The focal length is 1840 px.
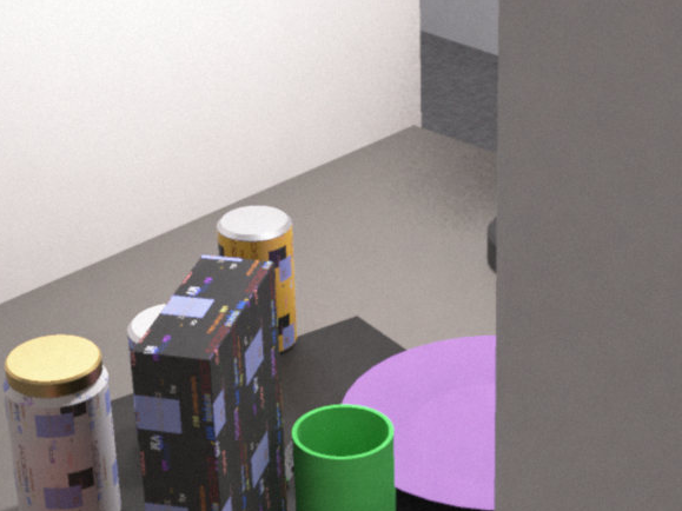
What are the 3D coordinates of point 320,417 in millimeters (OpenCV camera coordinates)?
(-15, 119, 1353)

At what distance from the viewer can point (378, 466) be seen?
130.6 cm

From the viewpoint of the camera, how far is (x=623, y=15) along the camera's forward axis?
2.557ft

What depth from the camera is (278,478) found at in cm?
137.4

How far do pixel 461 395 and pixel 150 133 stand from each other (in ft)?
1.49

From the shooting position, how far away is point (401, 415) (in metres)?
1.53

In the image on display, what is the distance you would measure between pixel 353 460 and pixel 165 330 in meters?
0.17

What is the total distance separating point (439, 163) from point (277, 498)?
0.71 meters

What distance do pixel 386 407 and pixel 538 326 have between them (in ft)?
2.22

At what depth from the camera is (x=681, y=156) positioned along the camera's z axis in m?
0.79

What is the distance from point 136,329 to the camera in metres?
1.46

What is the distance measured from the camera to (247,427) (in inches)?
50.56

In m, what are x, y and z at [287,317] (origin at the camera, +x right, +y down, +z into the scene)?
(-0.047, 0.055, 1.629)

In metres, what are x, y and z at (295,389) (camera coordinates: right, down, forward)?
(-0.040, 0.115, 1.586)

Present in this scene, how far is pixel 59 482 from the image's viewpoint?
1.36 m

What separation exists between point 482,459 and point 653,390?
630 millimetres

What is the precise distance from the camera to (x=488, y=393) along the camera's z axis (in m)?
1.56
